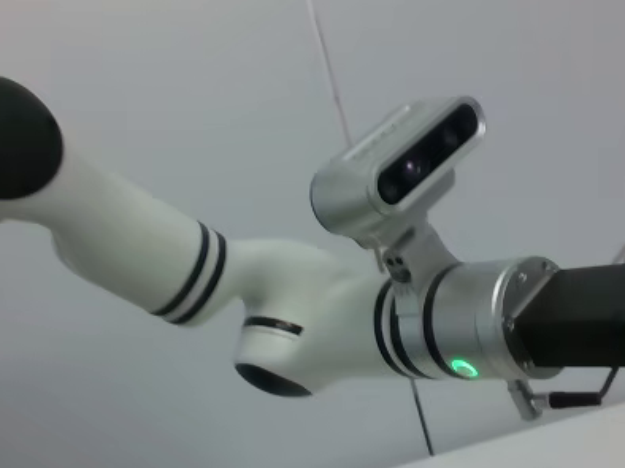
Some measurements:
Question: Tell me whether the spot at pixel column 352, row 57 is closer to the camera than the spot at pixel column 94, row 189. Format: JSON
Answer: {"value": false}

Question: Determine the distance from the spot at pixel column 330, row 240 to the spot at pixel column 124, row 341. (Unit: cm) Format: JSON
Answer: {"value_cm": 19.6}

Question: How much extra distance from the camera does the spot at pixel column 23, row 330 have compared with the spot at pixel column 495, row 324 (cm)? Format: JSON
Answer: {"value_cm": 37.5}

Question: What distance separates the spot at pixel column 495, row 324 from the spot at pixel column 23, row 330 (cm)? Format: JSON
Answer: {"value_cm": 49.9}

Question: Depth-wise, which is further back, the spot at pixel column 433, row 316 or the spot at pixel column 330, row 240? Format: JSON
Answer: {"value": "spot at pixel column 330, row 240"}

